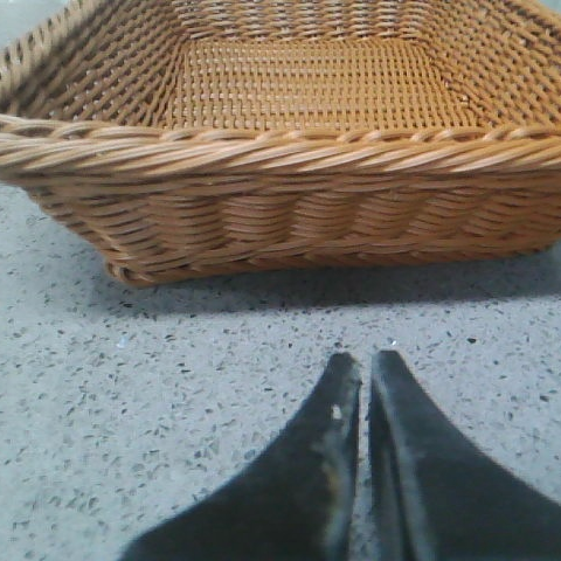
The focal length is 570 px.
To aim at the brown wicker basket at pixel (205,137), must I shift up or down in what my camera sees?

Up.

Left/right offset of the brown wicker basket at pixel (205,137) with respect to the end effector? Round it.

4cm to the left.

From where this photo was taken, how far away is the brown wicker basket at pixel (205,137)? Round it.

15cm.

